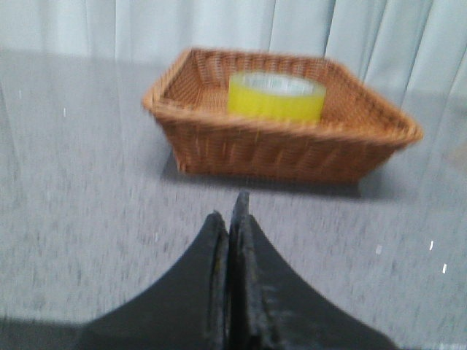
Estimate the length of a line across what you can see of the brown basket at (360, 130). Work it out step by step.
True size ≈ 23.5 cm
Opposite edges: (145, 106), (420, 127)
Size in the image = √((420 − 145)² + (127 − 106)²) = 276 px
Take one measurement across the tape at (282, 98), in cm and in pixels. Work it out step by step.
True size ≈ 10.3 cm
Opposite edges: (229, 91), (323, 102)
Size in the image = √((323 − 229)² + (102 − 91)²) = 95 px
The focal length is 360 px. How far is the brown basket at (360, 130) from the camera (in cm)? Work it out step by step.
Distance from the camera = focal length × true size ÷ size in the image = 360 × 23.5 ÷ 276 = 30.7 cm
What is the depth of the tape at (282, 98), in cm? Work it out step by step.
Distance from the camera = focal length × true size ÷ size in the image = 360 × 10.3 ÷ 95 = 39.0 cm
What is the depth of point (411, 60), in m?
0.759
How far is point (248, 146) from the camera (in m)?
0.295
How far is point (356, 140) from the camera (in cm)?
28.2
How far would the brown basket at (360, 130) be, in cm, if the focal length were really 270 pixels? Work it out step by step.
Distance from the camera = focal length × true size ÷ size in the image = 270 × 23.5 ÷ 276 = 23.0 cm
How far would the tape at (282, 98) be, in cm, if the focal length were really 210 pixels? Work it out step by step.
Distance from the camera = focal length × true size ÷ size in the image = 210 × 10.3 ÷ 95 = 22.8 cm
